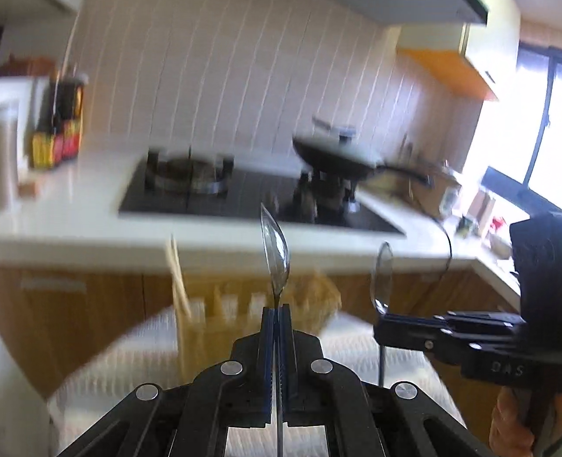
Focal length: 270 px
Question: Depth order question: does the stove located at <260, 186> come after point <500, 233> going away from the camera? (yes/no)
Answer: No.

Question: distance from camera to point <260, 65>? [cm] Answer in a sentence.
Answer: From where the picture was taken, point <260, 65> is about 81.5 cm away.

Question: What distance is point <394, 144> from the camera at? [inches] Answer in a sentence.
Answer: Looking through the camera, point <394, 144> is about 46.3 in away.

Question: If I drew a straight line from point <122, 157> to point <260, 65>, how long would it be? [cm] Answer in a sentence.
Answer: The Euclidean distance from point <122, 157> to point <260, 65> measures 55.1 cm.

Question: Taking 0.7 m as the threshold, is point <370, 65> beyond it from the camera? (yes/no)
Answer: Yes.

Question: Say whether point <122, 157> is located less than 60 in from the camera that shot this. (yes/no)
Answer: Yes.

